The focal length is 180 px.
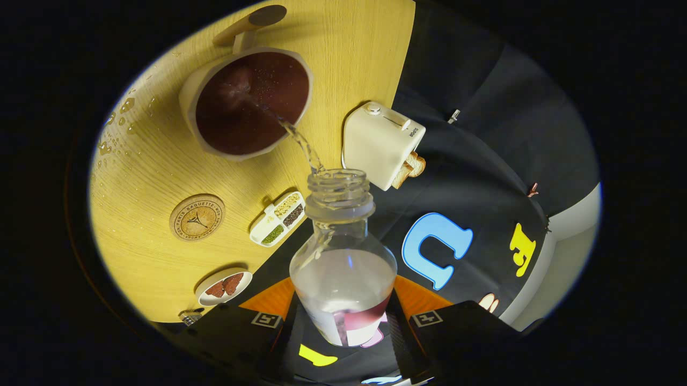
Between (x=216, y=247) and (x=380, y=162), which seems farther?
(x=380, y=162)

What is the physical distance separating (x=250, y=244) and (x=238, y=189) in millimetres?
191

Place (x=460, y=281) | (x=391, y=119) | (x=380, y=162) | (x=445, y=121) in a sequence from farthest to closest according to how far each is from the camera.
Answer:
(x=445, y=121), (x=460, y=281), (x=380, y=162), (x=391, y=119)

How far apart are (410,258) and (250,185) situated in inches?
23.41

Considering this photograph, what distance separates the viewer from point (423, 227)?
2.113 ft

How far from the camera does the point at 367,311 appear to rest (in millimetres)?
84

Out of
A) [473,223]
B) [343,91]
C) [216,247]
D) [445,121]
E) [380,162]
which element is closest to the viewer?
[216,247]

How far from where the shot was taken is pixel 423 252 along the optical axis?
0.610 metres

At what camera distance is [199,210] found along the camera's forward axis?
18.0cm

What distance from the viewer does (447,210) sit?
673 mm

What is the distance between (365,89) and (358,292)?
0.444 meters

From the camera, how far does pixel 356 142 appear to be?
37.7 cm

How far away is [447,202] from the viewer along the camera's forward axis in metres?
0.685

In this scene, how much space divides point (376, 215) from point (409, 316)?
1.934ft

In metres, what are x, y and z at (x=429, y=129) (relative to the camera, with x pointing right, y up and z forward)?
(0.452, 0.448, 0.825)

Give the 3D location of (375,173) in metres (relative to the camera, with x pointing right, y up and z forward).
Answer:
(0.070, 0.075, 0.432)

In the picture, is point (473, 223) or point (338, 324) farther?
point (473, 223)

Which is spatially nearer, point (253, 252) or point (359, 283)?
point (359, 283)

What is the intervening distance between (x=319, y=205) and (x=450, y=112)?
110.1 cm

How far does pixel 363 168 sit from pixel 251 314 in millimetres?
427

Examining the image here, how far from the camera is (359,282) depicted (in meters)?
0.082

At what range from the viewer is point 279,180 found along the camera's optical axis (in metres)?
0.321

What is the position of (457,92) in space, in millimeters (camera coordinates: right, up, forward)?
(607, 687, 648)
